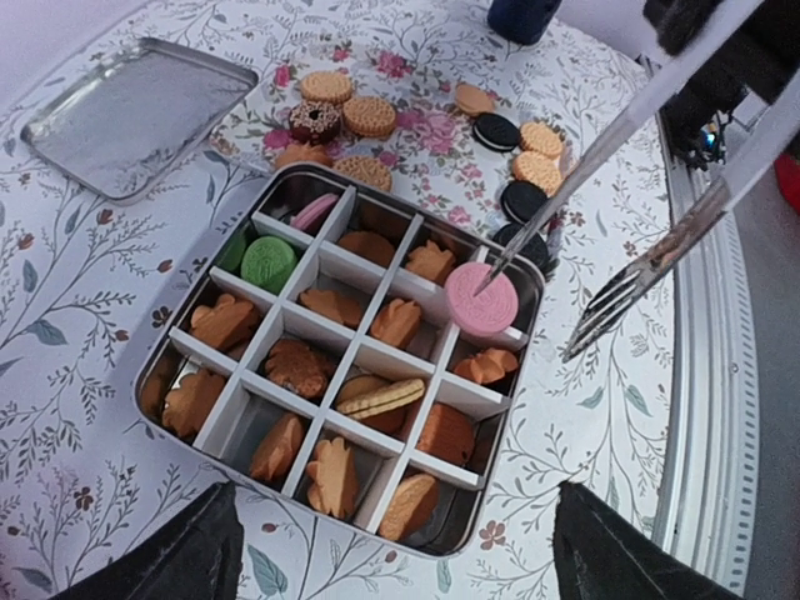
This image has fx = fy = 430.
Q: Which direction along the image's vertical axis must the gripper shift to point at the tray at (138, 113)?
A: Shift up, then it points at the tray at (138, 113).
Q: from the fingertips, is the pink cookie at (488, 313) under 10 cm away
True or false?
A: false
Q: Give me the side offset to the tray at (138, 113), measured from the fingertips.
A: I'd say 23.8 cm to the left.
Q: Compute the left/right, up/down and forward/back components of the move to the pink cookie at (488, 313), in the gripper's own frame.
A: The TCP reaches the pink cookie at (488, 313) after a tool-frame translation of 5.0 cm to the right, 2.3 cm down and 14.3 cm forward.
